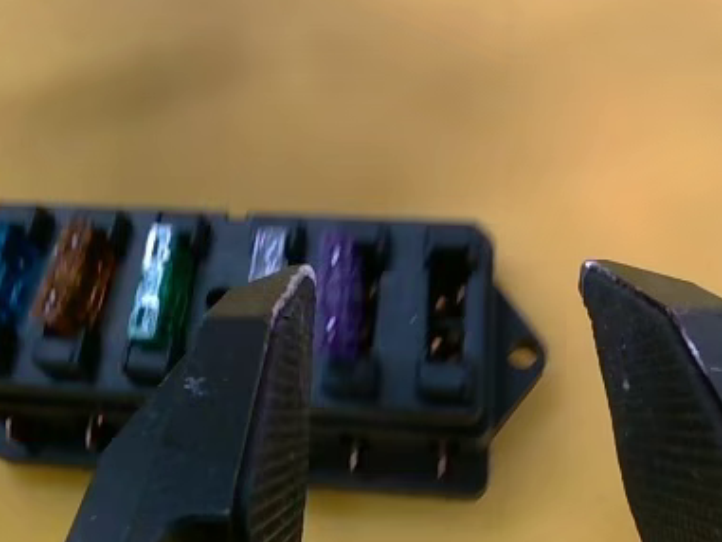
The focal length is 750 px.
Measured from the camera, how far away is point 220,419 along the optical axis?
66 mm

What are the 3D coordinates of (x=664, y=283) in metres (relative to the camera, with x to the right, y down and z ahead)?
(0.035, 0.001, 0.084)

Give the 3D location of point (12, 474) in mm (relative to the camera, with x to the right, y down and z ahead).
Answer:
(-65, 38, 143)

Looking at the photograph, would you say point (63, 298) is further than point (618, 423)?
Yes

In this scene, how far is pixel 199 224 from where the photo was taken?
0.433ft

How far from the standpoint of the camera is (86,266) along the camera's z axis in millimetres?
128

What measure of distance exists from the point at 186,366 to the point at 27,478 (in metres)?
0.090

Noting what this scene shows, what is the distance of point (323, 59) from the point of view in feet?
0.572

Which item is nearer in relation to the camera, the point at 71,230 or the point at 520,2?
the point at 71,230

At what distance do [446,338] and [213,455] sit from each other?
66 millimetres

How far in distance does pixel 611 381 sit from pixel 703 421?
0.099 ft

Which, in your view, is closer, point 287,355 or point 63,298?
point 287,355

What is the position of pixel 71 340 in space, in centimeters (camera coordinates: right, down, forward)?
(-4.7, 1.1, 12.4)

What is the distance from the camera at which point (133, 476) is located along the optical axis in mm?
62

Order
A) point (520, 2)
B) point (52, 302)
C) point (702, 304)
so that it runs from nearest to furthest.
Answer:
point (702, 304)
point (52, 302)
point (520, 2)

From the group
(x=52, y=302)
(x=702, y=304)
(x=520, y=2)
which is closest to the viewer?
(x=702, y=304)

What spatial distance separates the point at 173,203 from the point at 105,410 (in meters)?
0.050

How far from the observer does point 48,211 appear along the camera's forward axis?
13.8 cm

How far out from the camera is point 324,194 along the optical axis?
159 millimetres

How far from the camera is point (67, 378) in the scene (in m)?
0.125

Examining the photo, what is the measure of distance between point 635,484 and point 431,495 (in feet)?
0.157

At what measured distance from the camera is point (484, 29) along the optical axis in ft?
0.574

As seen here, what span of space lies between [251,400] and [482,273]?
0.221 ft
